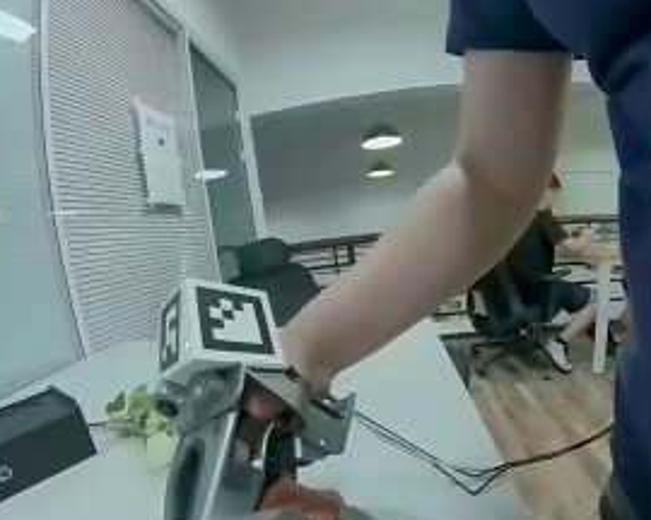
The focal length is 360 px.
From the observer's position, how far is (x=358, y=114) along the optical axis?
3.286 metres

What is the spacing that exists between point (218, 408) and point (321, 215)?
10.640ft

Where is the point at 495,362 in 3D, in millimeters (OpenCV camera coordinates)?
(1255, 716, 2450)

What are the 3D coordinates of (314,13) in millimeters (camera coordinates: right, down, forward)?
(-80, -2031, 2794)

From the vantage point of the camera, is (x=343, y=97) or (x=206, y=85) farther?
(x=343, y=97)

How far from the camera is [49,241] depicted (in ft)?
3.022

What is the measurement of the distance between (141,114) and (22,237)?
840mm

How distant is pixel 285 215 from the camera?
11.204 feet

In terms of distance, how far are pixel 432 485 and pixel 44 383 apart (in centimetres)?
90.7

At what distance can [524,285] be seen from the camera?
213.8 cm

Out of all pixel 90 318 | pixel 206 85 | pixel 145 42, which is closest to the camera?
pixel 90 318

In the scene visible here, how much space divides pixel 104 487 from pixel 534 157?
52.5 centimetres

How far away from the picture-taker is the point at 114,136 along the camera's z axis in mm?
1285

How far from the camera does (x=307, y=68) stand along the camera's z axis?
2.859m

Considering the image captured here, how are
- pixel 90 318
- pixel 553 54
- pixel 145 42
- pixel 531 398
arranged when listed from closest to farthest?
pixel 553 54 < pixel 90 318 < pixel 145 42 < pixel 531 398

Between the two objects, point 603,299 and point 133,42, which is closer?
point 133,42

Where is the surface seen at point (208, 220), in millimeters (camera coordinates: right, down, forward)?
(-648, -234, 2001)

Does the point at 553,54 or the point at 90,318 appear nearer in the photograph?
the point at 553,54

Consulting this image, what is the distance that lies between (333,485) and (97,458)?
1.047 ft

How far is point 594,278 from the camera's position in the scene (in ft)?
7.213

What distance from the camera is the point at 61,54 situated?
3.348 feet

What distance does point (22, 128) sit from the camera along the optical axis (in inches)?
33.94

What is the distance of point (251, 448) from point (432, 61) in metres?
3.194
